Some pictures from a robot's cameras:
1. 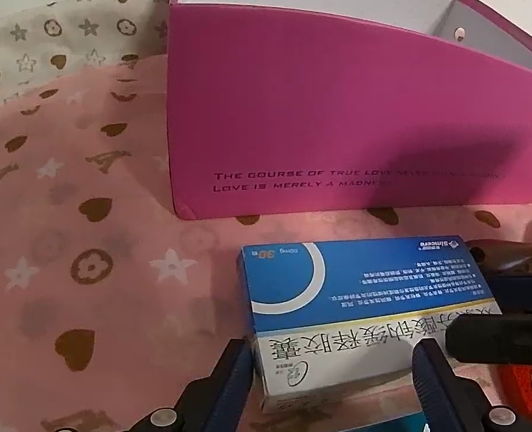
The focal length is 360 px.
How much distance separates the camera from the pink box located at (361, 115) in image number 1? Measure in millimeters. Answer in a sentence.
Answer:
Relative to the camera, the pink box located at (361, 115) in image number 1 sits at a depth of 145 mm.
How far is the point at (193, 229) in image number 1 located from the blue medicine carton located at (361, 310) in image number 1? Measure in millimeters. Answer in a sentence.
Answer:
As the crow flies, the point at (193, 229) in image number 1 to the blue medicine carton located at (361, 310) in image number 1 is 88 mm.
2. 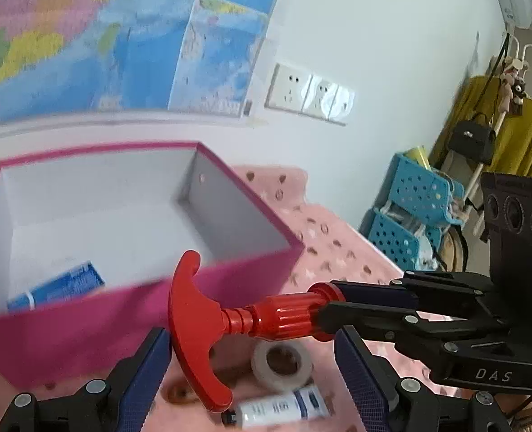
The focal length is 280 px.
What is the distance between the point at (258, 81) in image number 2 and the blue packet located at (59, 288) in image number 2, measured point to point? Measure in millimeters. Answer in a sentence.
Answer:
Measured in 3D, the distance from the point at (258, 81) in image number 2 to the blue packet located at (59, 288) in image number 2 is 406 mm.
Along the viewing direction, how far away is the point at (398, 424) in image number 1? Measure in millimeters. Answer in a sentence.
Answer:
Relative to the camera, the point at (398, 424) in image number 1 sits at a depth of 98 mm.
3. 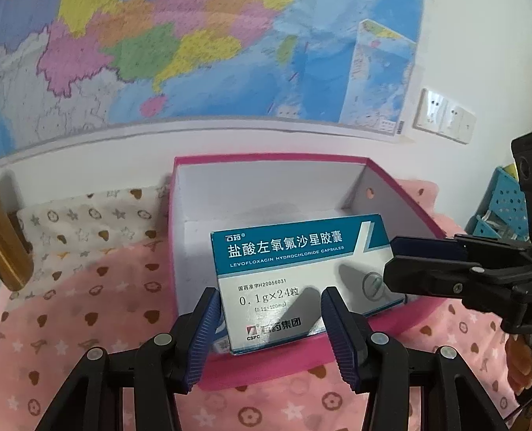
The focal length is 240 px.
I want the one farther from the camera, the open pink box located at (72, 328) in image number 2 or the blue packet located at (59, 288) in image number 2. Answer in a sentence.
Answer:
From the camera's viewpoint, the farther of the open pink box located at (72, 328) in image number 2 and the blue packet located at (59, 288) in image number 2 is the blue packet.
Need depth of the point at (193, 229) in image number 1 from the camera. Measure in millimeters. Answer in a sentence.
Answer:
Seen from the camera, the point at (193, 229) in image number 1 lies at a depth of 171 mm.
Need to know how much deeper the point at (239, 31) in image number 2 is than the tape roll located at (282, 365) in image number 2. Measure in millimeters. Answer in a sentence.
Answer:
From the viewpoint, the point at (239, 31) in image number 2 is farther than the tape roll located at (282, 365) in image number 2 by approximately 122 mm.
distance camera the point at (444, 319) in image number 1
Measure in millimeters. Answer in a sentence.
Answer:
The picture puts the point at (444, 319) in image number 1 at a depth of 121 mm.
